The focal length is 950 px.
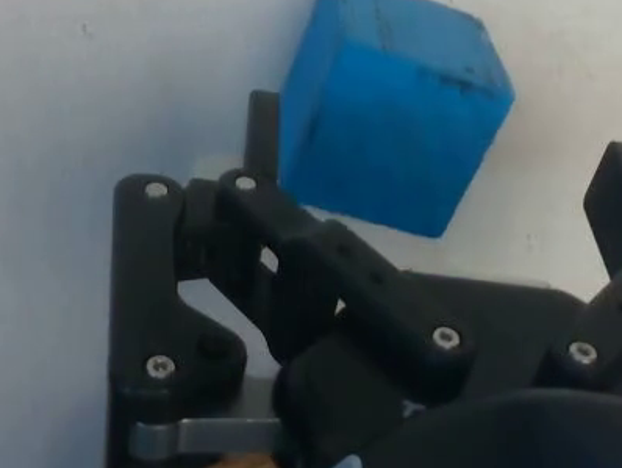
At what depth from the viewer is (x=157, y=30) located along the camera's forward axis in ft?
0.922

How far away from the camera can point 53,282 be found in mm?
331

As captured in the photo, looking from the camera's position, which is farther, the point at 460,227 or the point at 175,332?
the point at 460,227

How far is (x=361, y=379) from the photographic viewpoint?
0.461 ft

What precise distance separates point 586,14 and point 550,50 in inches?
0.56

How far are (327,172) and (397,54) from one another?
36mm

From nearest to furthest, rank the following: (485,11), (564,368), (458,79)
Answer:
(564,368)
(458,79)
(485,11)

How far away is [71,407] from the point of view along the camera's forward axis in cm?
36.5

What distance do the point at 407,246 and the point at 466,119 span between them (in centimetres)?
9.3

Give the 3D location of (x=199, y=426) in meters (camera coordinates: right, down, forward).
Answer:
(-0.017, 0.029, 0.145)

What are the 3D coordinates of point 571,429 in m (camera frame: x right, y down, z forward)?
(0.031, 0.024, 0.114)

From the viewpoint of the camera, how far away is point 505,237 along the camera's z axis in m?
0.328

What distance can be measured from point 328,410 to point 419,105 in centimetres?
12.3

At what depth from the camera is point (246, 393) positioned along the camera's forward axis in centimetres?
15.0

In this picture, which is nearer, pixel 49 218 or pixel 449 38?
pixel 449 38

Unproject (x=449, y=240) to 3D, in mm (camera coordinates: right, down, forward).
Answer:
(48, 2, 328)

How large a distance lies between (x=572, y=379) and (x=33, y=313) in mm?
246

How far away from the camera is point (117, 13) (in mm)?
278

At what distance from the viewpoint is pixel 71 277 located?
33.0 cm

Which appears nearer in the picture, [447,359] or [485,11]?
[447,359]

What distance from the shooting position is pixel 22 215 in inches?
12.39

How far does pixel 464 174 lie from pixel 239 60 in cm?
8.0

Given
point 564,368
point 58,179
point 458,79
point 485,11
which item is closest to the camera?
point 564,368
